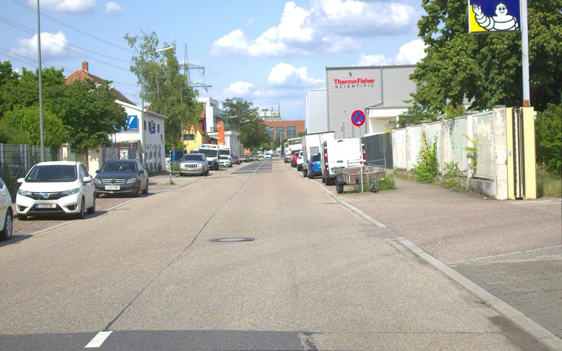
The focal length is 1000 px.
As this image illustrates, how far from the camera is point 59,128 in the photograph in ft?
136

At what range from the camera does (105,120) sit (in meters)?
52.2

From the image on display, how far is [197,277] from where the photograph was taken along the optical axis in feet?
40.6

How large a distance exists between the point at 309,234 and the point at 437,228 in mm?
2454

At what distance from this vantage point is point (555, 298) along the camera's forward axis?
10.1 m

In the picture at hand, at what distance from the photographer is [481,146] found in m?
30.3

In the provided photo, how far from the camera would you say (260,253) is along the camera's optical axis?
15.3 metres

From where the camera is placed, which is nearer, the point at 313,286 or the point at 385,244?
the point at 313,286

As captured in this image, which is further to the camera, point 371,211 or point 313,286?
point 371,211

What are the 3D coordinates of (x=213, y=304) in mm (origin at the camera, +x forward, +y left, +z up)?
(10239, 670, -1339)

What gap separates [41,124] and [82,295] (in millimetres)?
31191

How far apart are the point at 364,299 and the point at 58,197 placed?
16.6 metres

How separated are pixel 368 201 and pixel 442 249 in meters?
13.7

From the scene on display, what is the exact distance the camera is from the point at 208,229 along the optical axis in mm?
20008

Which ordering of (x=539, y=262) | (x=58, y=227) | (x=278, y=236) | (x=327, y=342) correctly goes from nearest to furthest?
(x=327, y=342), (x=539, y=262), (x=278, y=236), (x=58, y=227)

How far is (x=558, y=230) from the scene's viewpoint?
17.4 m

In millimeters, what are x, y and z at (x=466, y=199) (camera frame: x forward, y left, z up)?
(27587, -5162, -751)

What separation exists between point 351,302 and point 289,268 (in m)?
3.11

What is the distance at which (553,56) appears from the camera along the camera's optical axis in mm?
52009

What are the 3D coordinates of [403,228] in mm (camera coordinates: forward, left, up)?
(19305, -2387, -1081)

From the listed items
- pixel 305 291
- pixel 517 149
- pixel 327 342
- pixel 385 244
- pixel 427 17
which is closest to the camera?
pixel 327 342

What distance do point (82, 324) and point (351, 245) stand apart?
7.75 metres

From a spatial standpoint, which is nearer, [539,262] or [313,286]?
[313,286]
